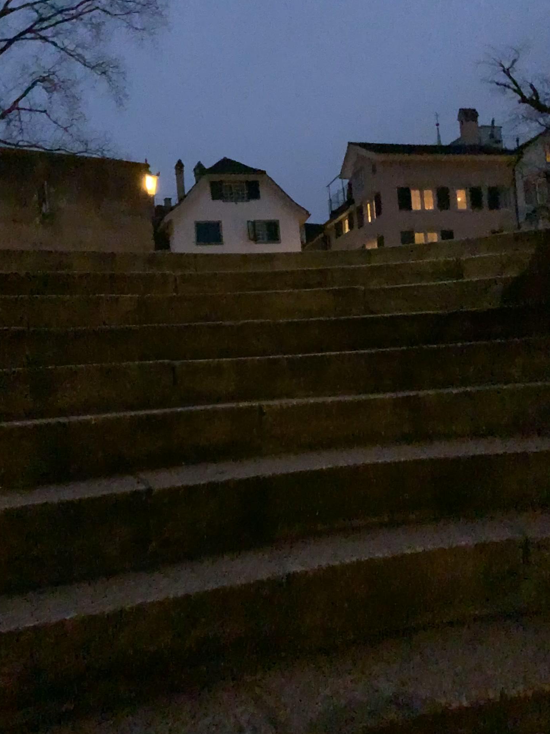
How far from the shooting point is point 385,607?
145cm

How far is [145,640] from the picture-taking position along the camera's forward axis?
4.14 feet

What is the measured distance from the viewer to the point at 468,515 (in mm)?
1788

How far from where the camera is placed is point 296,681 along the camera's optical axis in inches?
48.8

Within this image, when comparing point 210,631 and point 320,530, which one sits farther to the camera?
point 320,530

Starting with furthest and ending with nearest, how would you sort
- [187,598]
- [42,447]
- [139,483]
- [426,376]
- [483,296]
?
[483,296] > [426,376] > [42,447] > [139,483] > [187,598]

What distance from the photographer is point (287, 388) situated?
236 cm

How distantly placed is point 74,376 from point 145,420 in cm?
43

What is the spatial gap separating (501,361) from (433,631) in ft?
4.48

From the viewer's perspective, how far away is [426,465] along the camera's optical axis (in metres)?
1.85

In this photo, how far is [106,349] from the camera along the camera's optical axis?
8.16ft

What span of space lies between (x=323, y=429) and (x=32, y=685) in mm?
1175

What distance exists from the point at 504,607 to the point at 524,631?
87 mm

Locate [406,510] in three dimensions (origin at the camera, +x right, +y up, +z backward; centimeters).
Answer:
(38, -41, -181)

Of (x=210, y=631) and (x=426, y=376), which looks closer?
(x=210, y=631)

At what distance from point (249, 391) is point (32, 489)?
0.91 meters

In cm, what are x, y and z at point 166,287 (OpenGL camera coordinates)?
(-54, 39, -311)

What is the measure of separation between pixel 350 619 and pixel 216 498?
46 centimetres

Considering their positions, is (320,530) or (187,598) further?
(320,530)

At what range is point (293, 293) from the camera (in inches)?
127

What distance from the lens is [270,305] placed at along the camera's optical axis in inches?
120

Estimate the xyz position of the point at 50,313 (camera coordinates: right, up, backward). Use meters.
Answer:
(-0.97, 0.23, -2.71)

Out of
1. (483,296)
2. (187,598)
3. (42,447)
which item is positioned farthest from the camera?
(483,296)
